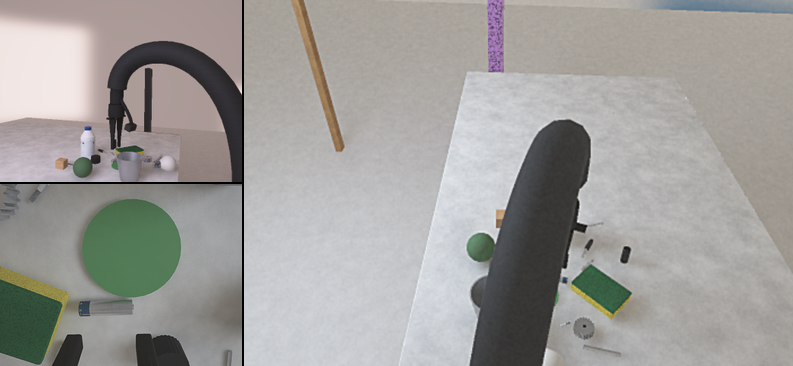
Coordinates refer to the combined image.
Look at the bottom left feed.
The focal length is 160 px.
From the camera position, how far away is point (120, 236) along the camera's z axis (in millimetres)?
136

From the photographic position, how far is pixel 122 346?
178mm

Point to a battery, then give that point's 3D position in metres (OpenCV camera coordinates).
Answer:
[106,308], at (-0.014, 0.030, 0.148)

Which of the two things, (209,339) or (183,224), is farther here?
(209,339)

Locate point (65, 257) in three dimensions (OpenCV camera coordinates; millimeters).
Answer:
(-51, -16, 147)

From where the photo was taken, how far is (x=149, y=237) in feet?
0.45

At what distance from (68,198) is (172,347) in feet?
0.53

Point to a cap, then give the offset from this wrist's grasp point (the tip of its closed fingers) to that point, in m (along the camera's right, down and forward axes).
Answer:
(169, 351), offset (0.053, 0.029, 0.046)

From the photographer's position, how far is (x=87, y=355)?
0.18 meters

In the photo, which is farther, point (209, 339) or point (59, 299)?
point (209, 339)

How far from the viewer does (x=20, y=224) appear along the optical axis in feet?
0.45

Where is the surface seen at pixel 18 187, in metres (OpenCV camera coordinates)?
(-0.082, -0.070, 0.129)

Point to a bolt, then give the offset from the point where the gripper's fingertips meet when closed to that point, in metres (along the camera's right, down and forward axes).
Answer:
(37, 192), offset (-0.057, -0.106, 0.021)

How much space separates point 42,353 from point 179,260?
0.15 m

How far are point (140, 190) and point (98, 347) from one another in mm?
161

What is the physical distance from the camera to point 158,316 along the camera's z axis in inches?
6.51

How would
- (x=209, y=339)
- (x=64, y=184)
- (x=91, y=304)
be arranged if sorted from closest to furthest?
(x=64, y=184) < (x=91, y=304) < (x=209, y=339)

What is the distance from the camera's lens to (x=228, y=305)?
0.16m

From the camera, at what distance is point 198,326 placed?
0.554ft

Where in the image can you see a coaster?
(131, 248)

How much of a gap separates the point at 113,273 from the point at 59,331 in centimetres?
8.9
